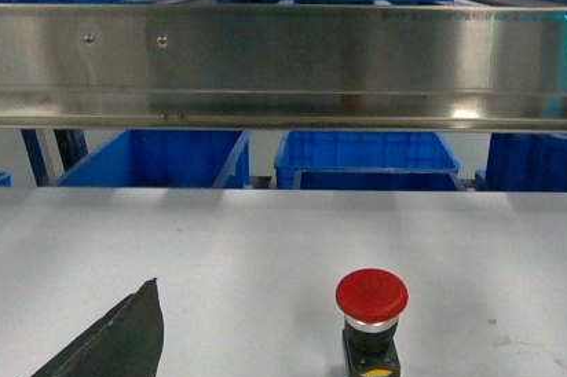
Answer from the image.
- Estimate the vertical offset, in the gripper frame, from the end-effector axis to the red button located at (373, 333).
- down 0.144 m
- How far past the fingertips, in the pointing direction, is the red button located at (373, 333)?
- around 0.136 m
